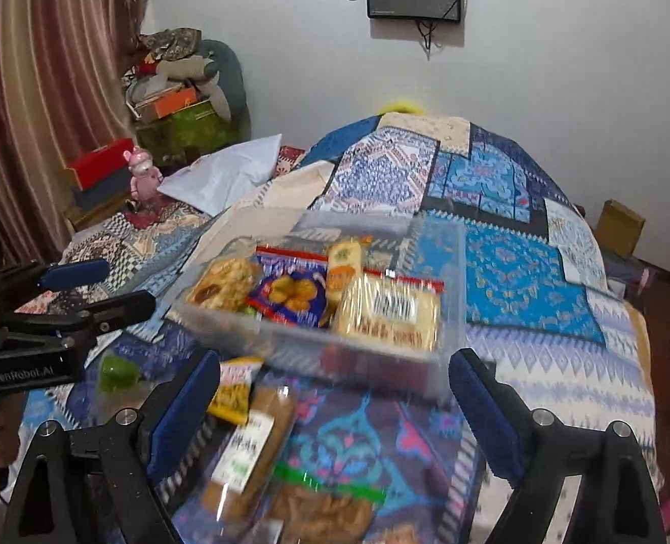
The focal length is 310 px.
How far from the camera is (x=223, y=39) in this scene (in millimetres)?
1326

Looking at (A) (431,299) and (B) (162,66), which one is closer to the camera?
(A) (431,299)

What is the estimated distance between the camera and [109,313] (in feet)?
0.427

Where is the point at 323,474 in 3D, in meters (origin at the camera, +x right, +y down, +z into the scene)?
(-0.008, 0.145, 0.191)

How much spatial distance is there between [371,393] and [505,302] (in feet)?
0.594

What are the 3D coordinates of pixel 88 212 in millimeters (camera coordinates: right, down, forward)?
(-898, -218, 868)

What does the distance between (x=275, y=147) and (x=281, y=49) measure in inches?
31.32

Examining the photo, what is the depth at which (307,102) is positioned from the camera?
4.730ft

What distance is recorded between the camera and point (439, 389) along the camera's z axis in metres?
0.219

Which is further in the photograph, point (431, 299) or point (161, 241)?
point (161, 241)

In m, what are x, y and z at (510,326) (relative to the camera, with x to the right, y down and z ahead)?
(0.178, 0.056, 0.280)

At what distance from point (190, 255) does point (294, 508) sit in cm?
43.0

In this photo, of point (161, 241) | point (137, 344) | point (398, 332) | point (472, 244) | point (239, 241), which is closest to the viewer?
point (398, 332)

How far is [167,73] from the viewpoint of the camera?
1288 mm

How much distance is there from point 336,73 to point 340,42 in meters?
0.163

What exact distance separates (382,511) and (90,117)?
1979 mm

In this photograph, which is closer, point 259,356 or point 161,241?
point 259,356

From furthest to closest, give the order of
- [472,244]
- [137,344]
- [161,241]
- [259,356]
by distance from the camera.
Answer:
1. [161,241]
2. [472,244]
3. [137,344]
4. [259,356]

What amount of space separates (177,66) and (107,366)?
68.46 inches

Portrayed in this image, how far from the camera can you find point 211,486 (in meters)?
0.158

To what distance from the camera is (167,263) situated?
18.47 inches

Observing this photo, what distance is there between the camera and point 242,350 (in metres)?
0.269

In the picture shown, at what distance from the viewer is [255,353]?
10.42 inches
